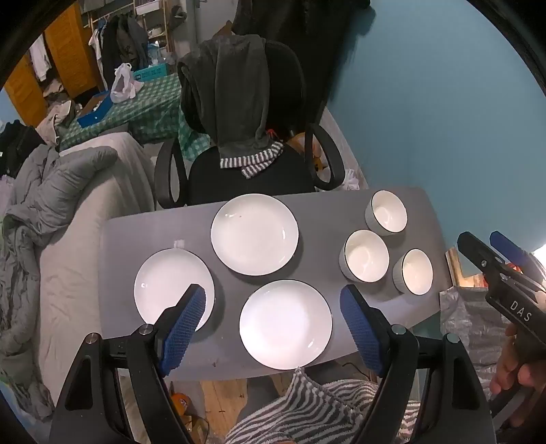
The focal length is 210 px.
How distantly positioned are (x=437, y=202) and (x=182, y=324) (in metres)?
0.713

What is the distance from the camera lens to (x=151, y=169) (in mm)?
1162

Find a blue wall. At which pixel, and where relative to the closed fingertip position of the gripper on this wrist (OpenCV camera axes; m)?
[426, 101], offset (0.479, -0.435, 0.295)

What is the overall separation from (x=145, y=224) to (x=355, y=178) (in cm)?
88.9

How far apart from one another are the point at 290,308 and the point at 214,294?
14.4 centimetres

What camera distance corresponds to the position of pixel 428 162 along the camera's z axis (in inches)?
19.99

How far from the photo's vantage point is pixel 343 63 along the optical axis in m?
0.752

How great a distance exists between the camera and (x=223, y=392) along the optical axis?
806 millimetres

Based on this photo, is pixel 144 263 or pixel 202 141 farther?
pixel 202 141

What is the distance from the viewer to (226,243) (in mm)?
421

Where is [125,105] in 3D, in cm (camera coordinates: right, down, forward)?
(-107.8, -91.6, 104.9)

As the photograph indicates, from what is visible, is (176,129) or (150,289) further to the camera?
(176,129)

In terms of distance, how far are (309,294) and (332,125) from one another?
104.9 centimetres

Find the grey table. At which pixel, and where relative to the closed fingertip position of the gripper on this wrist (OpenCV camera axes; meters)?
(324, 212), offset (0.125, -0.078, 0.362)

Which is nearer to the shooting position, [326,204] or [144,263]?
[144,263]

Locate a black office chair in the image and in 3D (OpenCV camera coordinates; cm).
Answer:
(227, 185), at (-16.4, -16.9, 75.6)

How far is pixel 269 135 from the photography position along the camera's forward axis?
801 millimetres

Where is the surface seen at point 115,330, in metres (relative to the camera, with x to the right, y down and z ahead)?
(-0.353, 0.226, 0.336)

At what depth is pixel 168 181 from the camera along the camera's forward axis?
549 millimetres

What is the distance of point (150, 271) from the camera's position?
383 mm
